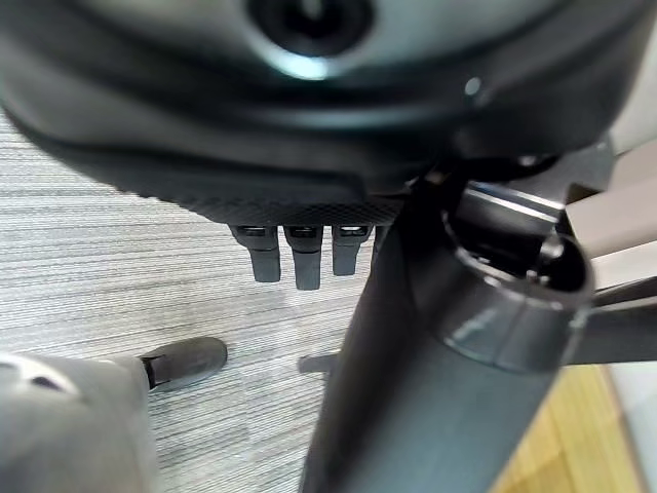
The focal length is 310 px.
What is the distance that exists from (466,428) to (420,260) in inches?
1.42

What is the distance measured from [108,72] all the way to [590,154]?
84 mm

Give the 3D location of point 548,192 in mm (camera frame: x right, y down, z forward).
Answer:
(40, -14, 62)

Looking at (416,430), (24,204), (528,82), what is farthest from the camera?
(24,204)

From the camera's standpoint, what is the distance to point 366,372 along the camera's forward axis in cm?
7.4

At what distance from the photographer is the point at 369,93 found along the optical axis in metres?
0.05

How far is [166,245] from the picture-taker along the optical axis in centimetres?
53.7

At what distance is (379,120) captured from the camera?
5.3cm

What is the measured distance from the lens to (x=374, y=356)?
0.07m

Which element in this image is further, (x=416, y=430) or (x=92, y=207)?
(x=92, y=207)

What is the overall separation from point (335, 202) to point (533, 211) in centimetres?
4.2

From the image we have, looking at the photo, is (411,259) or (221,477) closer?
(411,259)

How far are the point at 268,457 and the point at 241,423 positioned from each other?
0.07 metres

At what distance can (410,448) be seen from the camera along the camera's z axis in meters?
0.07

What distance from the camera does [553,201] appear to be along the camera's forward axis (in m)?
0.06

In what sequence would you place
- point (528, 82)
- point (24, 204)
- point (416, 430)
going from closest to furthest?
point (528, 82), point (416, 430), point (24, 204)

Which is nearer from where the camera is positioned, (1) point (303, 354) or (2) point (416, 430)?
(2) point (416, 430)

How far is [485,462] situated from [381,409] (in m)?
0.03

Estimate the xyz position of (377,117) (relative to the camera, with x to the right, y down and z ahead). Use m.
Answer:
(0.006, -0.024, 0.052)

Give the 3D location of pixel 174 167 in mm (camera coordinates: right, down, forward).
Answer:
(-33, -18, 60)

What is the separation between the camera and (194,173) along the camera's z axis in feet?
0.20

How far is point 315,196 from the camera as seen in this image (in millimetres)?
71

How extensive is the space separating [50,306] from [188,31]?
0.61 m
